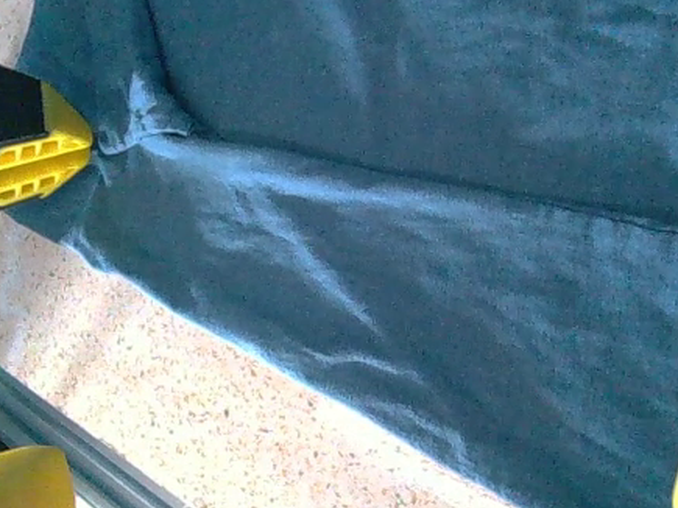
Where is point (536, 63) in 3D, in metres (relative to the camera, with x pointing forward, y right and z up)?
(0.241, 0.080, 0.077)

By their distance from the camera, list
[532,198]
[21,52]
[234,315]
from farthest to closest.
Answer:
[21,52], [234,315], [532,198]

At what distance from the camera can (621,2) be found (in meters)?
0.223

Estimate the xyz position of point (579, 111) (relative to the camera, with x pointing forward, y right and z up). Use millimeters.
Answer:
(231, 93, 55)

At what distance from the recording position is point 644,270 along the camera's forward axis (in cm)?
21.7

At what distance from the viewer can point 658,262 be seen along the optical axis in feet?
0.702

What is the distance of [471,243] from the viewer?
0.255 meters

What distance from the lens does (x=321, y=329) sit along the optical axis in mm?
296

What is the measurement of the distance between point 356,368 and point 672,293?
5.45 inches

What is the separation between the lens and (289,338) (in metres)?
0.307

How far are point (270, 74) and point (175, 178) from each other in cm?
8.9

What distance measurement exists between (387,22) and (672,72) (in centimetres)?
12.7

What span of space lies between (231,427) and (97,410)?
12.0 cm

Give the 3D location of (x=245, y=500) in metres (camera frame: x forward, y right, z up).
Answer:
(0.327, -0.050, -0.131)

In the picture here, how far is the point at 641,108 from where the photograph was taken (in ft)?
0.717

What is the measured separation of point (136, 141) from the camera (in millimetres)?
372

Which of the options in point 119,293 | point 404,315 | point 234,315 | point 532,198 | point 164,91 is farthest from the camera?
point 119,293

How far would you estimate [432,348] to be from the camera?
0.869 feet

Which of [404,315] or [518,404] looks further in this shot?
[404,315]

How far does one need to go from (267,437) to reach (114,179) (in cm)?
19.3

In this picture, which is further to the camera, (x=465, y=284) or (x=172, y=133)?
(x=172, y=133)

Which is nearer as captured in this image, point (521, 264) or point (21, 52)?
point (521, 264)

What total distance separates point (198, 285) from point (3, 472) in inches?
10.48
